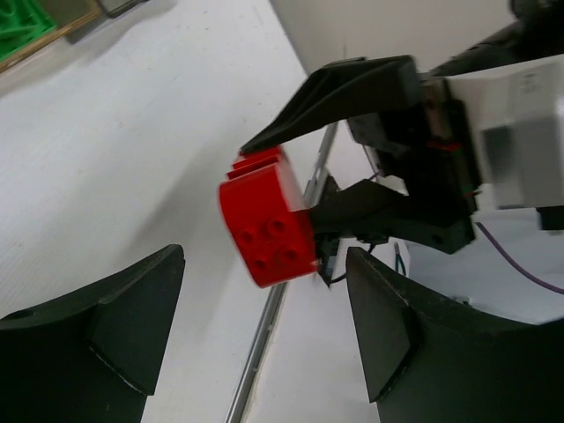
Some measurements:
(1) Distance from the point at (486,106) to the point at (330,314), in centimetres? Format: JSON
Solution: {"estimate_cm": 57}
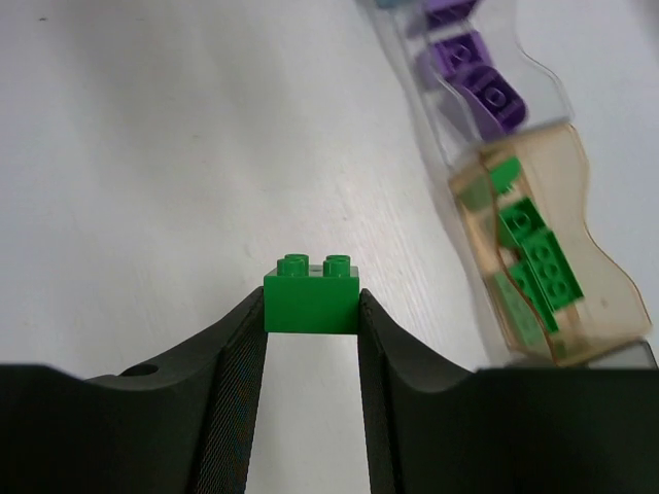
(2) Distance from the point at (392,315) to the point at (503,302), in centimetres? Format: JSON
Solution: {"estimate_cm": 9}
